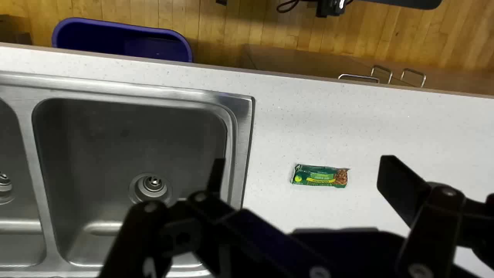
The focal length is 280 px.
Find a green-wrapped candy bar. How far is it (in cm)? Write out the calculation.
Position in the image: (319, 176)
Opposite edges: (319, 185), (321, 166)
Apparent span = sqrt((321 - 319)^2 + (185 - 166)^2) = 19 px
Real span: about 4.2 cm
Distance from the camera = focal length * real span / apparent span = 280 * 4.2 / 19 = 61.9 cm
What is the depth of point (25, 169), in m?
0.654
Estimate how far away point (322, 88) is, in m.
0.542
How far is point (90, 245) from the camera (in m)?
0.718
